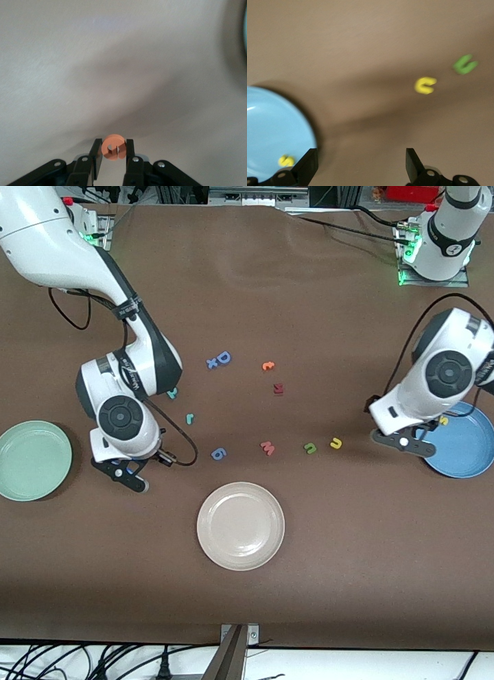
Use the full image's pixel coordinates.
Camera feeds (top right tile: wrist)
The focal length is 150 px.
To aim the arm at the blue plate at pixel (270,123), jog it 16.2 centimetres left and 0.5 centimetres up.
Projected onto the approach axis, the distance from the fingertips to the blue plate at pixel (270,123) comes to 8.8 centimetres.
